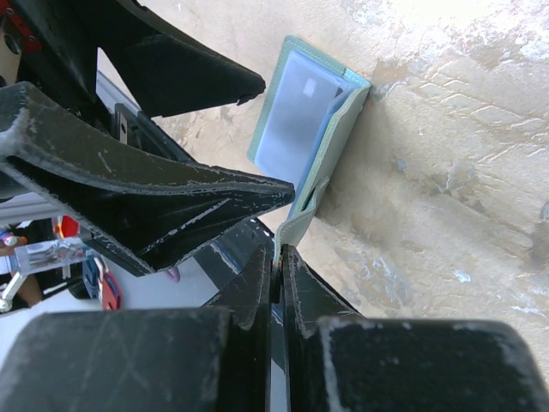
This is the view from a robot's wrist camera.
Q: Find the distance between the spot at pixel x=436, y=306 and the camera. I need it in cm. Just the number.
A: 19.6
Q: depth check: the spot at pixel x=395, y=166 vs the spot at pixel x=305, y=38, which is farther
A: spot at pixel x=305, y=38
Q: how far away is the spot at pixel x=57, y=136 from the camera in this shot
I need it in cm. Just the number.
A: 9.1
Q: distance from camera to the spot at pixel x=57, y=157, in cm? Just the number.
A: 8.9
